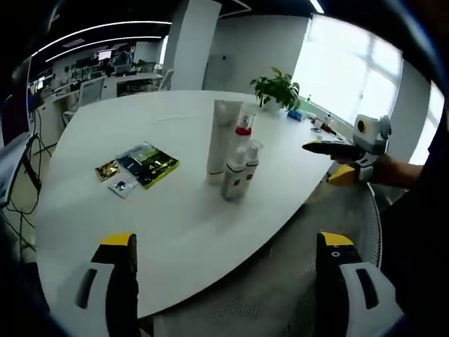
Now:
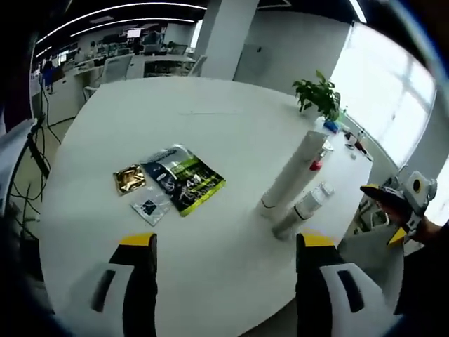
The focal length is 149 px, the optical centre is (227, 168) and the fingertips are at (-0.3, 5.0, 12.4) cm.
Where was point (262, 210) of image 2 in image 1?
[210, 179]
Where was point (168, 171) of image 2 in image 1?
[136, 161]
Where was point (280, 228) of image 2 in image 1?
[225, 188]
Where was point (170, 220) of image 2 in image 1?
[137, 193]
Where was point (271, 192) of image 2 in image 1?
[210, 160]
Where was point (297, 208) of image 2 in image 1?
[228, 164]
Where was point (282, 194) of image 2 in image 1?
[220, 161]
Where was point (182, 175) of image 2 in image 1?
[145, 162]
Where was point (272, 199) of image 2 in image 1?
[213, 165]
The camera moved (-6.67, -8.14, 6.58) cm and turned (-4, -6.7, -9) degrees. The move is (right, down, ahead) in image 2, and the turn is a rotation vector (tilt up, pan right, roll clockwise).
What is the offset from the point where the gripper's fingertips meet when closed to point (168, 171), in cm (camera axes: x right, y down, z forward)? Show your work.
Same point in image 1: (136, 161)
Lens distortion: too large to triangulate
Depth ~ 28.5 cm
Right of the camera ~ -12.0 cm
Down from the camera ~ 0.6 cm
From the fingertips = (right, down, depth) - fingertips = (-12.0, 0.6, 28.5) - (-0.3, 5.0, 12.4) = (-11.7, -4.4, 16.1) cm
Between the fingers? no
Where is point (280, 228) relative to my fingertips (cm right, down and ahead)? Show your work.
Same point in image 1: (225, 188)
Lens distortion: too large to triangulate
Depth ~ 23.0 cm
Right of the camera ~ 9.3 cm
Down from the camera ~ 10.4 cm
From the fingertips = (right, down, depth) - fingertips = (9.3, 10.4, 23.0) - (-0.3, 5.0, 12.4) = (9.6, 5.4, 10.6) cm
Between the fingers? no
